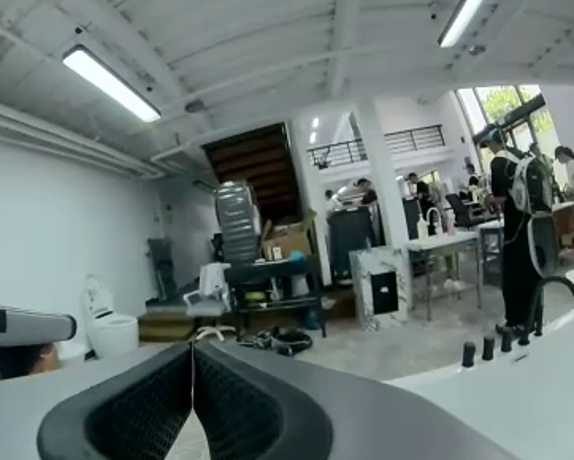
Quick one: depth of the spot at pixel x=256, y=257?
Approx. 326.0 cm.
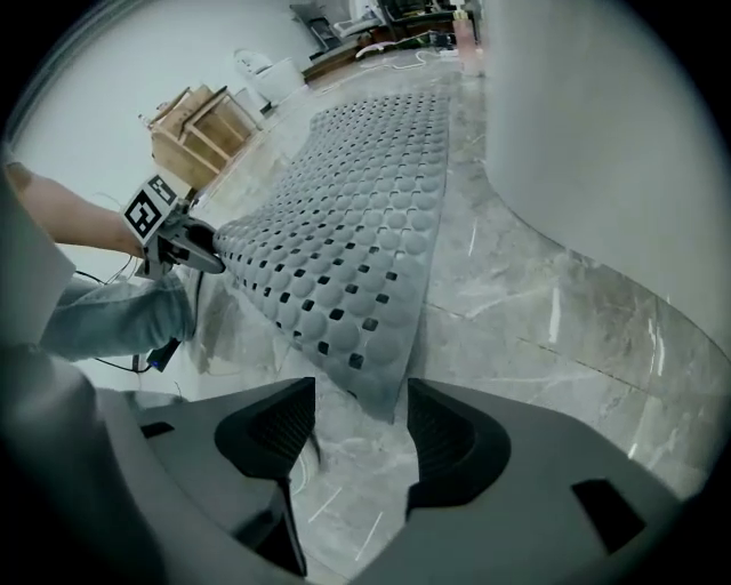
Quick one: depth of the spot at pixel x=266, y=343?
Approx. 21.2 cm.
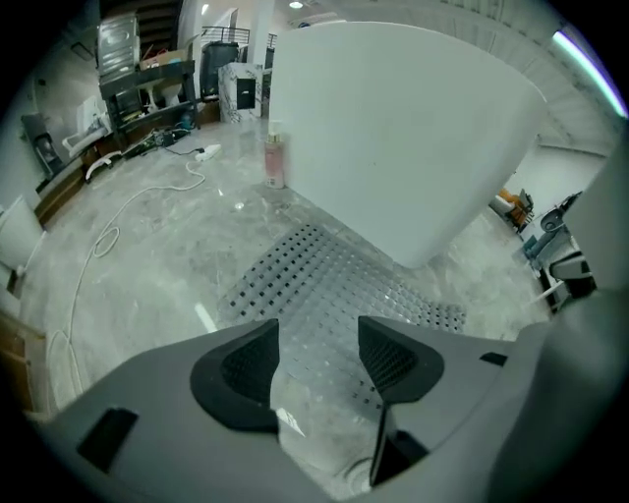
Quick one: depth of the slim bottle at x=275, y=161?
Approx. 50.4 cm.
